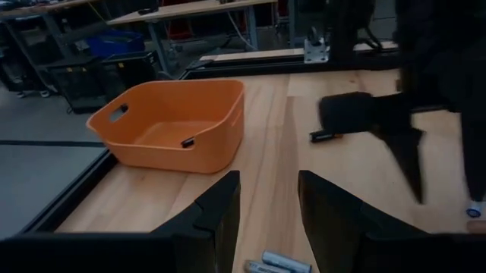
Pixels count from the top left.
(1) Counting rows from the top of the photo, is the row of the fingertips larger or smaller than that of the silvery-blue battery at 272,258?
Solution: smaller
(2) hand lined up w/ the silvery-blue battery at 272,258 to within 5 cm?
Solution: no
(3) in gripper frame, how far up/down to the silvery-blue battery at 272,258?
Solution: 11.8 cm down
